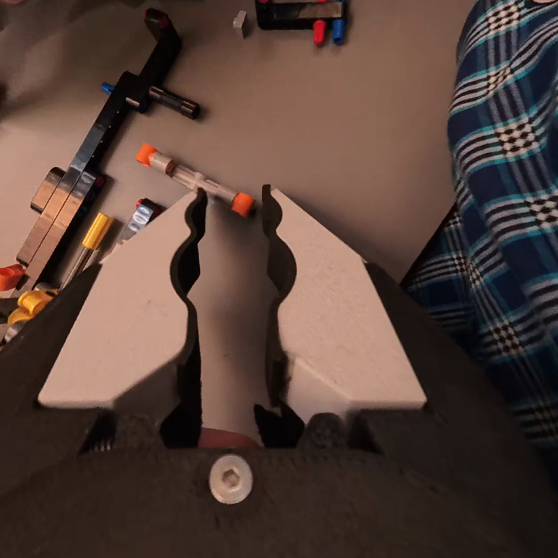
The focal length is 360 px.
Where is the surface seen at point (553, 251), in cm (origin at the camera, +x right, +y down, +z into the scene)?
(5.8, -0.7, 8.6)

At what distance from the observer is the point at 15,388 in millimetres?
62

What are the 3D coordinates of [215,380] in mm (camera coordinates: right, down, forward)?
(-29, 42, 158)

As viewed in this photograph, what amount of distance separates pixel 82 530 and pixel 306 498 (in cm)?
2.9

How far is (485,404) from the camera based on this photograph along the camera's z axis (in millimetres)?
71

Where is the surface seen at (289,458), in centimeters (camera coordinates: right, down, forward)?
(0.1, 2.5, 5.6)

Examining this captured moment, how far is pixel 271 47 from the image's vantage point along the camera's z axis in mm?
153

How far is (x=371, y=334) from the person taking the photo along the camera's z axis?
8.0cm

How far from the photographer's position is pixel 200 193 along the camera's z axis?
0.392 ft

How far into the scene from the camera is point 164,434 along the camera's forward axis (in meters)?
0.157

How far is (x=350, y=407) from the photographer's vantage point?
0.223 feet

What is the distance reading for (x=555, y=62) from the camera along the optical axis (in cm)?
8.4

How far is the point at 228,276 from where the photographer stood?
0.157 metres

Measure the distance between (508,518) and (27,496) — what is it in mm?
64
